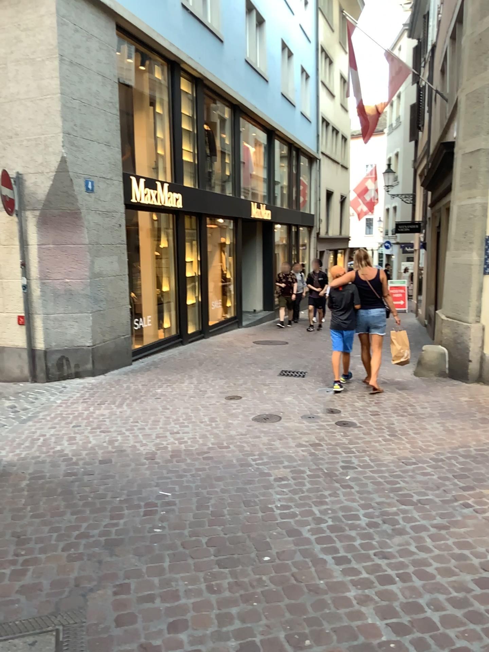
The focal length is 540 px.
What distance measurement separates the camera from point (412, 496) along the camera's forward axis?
328 centimetres

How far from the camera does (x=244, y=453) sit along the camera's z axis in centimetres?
411

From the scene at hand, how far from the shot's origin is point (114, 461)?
12.9 feet

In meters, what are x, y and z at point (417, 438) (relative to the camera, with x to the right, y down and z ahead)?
(1.42, 0.97, 4.41)

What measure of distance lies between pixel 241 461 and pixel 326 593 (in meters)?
1.69

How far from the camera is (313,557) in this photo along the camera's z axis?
2.58 metres

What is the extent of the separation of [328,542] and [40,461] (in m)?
2.29

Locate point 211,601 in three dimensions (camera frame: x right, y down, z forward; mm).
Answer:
(-134, 1178, 2256)

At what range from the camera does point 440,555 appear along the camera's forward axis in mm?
2602

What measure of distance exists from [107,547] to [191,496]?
2.34 ft

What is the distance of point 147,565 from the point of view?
2.53 metres

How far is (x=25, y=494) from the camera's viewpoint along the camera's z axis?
3.38 meters

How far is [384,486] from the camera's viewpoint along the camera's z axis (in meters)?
3.44

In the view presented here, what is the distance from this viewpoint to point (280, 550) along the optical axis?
8.71 ft

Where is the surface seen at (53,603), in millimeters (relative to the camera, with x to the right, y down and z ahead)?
(-791, 1185, 2250)
